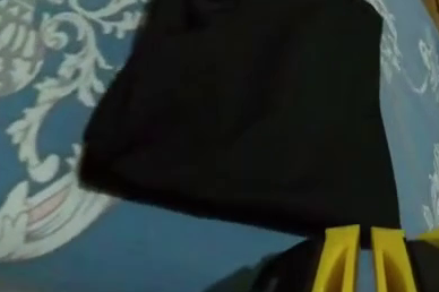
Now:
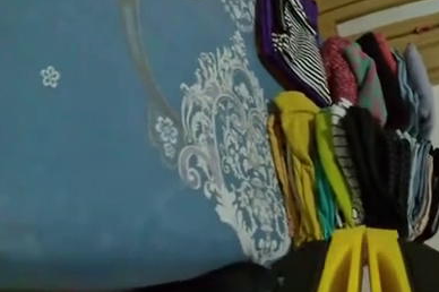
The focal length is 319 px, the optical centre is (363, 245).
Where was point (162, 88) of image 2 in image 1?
[422, 182]
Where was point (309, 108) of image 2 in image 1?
out of view
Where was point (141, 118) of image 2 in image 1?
[416, 210]
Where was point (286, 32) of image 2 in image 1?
out of view
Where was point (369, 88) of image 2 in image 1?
out of view
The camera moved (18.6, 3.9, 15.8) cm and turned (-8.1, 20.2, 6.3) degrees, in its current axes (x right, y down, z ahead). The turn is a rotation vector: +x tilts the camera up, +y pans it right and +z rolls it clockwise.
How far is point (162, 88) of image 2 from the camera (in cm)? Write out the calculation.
Match in image 1: (422, 182)
Lens distortion: too large to triangulate
Estimated depth ≈ 38.1 cm
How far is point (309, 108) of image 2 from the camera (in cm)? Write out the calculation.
Match in image 1: out of view, so can't triangulate
Estimated depth ≈ 74.3 cm
